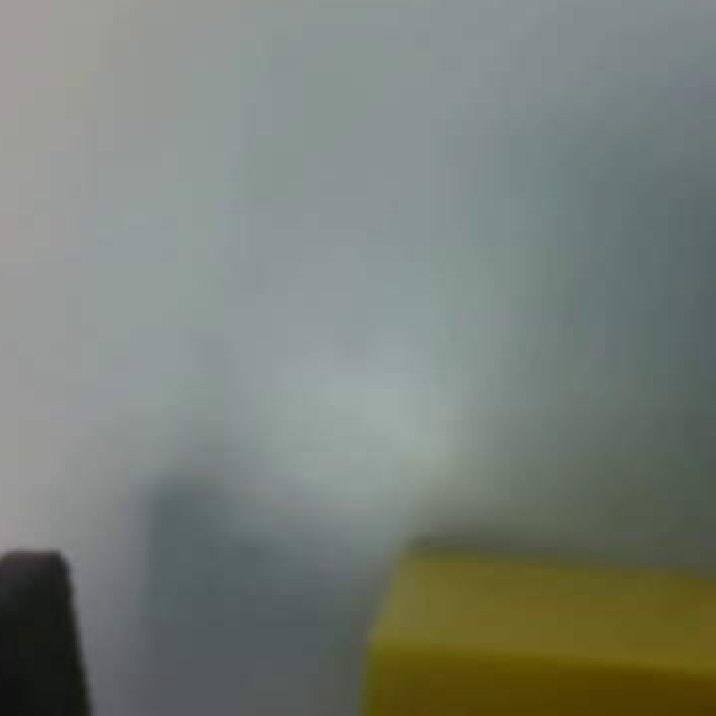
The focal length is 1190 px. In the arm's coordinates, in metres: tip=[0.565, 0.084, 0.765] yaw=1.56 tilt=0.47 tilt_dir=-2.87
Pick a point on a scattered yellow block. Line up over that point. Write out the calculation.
Scattered yellow block: at (597, 673)
Where the gripper would land: (472, 607)
Offset right in the image ≈ 0.013 m
Offset up in the image ≈ -0.003 m
Image right, in the arm's axes = (cos(yaw), sin(yaw)) = (cos(1.56), sin(1.56)) = (0.011, 1.000)
Image up, in the arm's axes = (-sin(yaw), cos(yaw)) = (-1.000, 0.011)
Move = offset right × image right + offset up × image up = 0.013 × (0.011, 1.000) + (-0.003) × (-1.000, 0.011) = (0.003, 0.013) m
Goal = tip + move = (0.565, 0.084) + (0.003, 0.013) = (0.568, 0.097) m
Distance to move = √(0.003² + 0.013²) = 0.013 m
Already lined up (within 0.02 m)? 0.013 < 0.02, so yes
